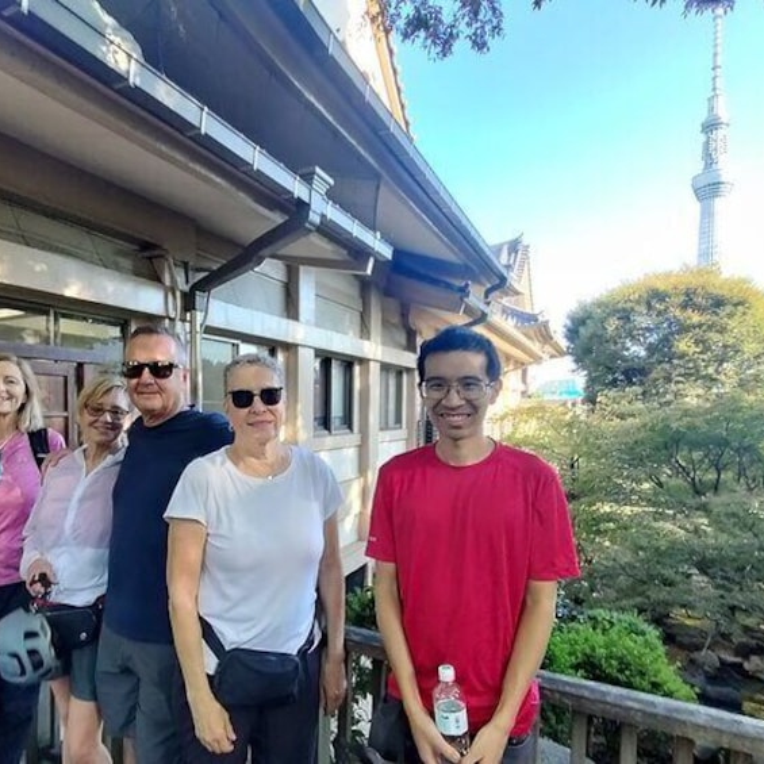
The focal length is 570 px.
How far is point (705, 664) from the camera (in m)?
6.359
